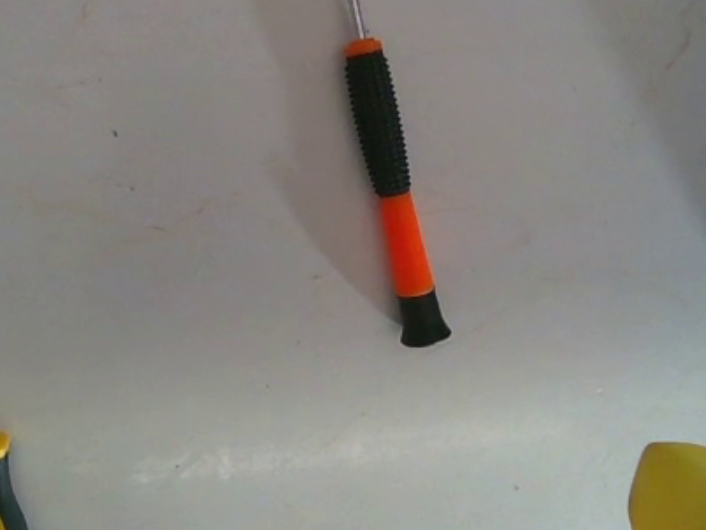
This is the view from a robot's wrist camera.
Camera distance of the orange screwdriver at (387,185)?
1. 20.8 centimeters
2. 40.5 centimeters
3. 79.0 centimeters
1. 20.8 centimeters
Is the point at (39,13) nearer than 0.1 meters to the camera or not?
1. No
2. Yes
1. No
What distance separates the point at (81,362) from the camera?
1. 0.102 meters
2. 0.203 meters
2. 0.203 meters
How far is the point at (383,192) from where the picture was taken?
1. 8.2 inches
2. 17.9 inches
1. 8.2 inches
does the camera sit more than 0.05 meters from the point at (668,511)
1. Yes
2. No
1. Yes
